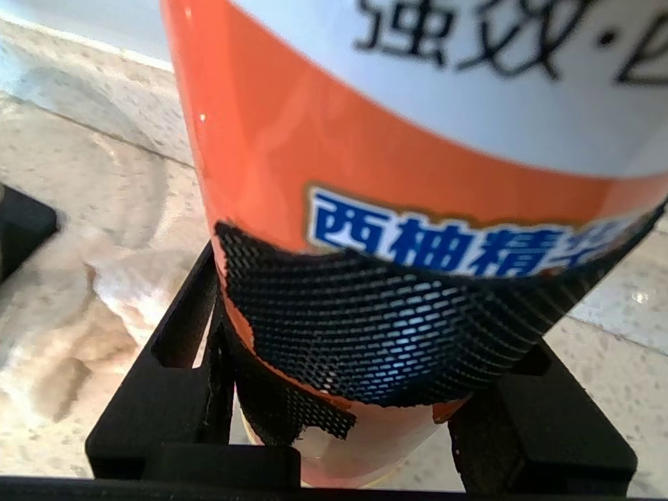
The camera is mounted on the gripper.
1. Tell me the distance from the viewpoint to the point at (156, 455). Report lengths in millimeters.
66 millimeters.
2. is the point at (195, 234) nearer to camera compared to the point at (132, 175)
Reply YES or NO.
YES
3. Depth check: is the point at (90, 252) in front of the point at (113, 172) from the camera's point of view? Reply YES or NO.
YES
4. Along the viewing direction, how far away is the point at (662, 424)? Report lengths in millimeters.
162 millimeters, roughly.
